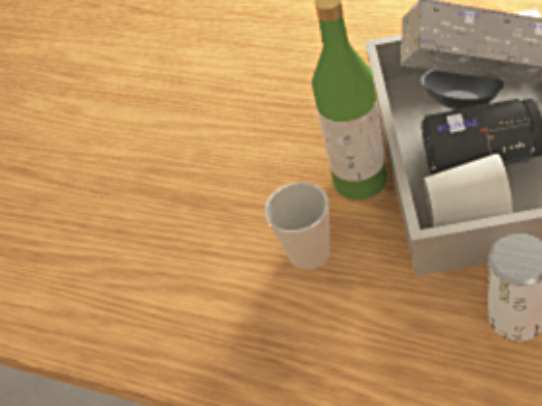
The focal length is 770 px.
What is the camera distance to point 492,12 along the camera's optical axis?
0.985 meters

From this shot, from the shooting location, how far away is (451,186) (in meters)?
0.913

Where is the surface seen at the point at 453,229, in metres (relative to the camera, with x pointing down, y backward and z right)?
(0.030, -0.880, 0.214)

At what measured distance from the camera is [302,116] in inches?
45.78

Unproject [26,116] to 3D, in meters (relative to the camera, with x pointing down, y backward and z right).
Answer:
(-0.144, -1.297, -0.402)

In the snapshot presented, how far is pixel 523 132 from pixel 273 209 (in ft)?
1.094

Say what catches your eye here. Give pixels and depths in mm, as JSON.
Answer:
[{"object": "bowl", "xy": [459, 89], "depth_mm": 1077}, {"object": "cup", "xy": [469, 192], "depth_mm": 905}, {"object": "box", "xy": [481, 41], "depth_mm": 975}, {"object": "can", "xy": [519, 287], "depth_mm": 769}]

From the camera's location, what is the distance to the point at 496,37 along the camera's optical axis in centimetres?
98.1

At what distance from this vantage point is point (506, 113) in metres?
0.963

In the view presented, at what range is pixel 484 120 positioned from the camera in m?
0.963

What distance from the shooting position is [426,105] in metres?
1.120

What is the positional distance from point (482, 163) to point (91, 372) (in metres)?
0.537

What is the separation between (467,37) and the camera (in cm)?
97.2
